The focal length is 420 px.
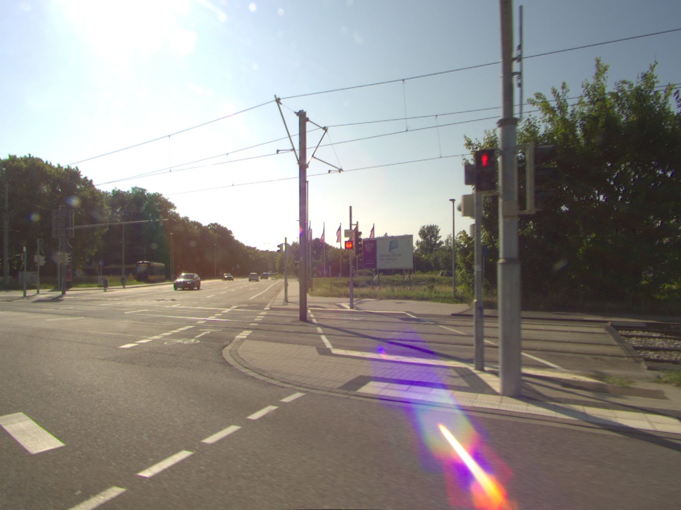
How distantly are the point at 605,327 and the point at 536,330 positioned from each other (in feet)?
8.58

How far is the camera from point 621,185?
60.9 feet

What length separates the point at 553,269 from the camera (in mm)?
20372

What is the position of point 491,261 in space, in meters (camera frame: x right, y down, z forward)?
(8.79, 0.37, 24.50)

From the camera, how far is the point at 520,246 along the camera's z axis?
5527mm

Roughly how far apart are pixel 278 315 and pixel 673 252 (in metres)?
19.8

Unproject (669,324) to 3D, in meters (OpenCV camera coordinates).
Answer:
(10.93, 2.22, 14.09)

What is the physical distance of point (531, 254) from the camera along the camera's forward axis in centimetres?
2109

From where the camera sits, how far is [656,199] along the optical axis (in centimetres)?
1801

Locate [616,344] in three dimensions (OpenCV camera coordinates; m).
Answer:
(6.45, 2.02, 9.88)

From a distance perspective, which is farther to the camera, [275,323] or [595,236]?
[595,236]

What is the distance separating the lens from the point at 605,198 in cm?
2033

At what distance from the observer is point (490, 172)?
5.60 meters

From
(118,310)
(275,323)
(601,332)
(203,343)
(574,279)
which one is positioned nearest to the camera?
(203,343)

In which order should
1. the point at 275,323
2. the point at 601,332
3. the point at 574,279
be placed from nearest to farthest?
1. the point at 601,332
2. the point at 275,323
3. the point at 574,279

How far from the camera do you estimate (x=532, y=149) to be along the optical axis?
538 cm

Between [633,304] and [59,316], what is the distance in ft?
79.0

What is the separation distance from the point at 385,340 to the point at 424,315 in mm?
6222

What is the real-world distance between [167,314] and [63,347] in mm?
8578

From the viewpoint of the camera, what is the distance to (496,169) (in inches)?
218

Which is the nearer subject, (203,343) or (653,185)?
(203,343)

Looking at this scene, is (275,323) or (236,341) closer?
(236,341)

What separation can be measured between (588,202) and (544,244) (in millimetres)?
2581
